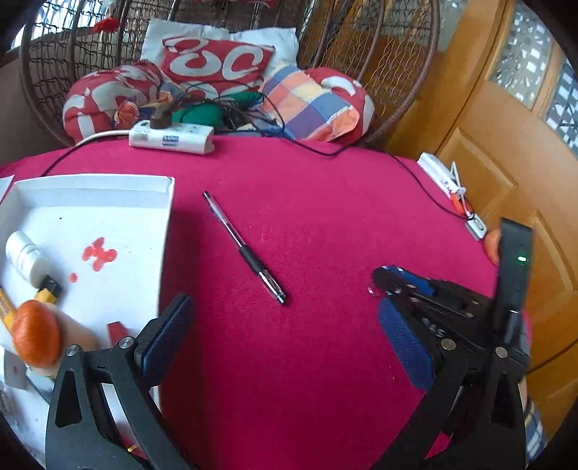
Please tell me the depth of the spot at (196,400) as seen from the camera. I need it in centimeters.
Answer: I'd estimate 11.5 cm.
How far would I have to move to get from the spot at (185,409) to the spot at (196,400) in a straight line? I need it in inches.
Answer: That's roughly 0.4 in.
